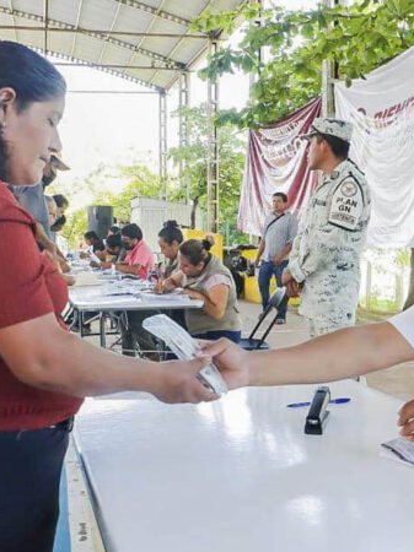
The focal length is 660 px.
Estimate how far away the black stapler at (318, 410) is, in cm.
137.6
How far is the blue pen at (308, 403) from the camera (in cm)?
157.0
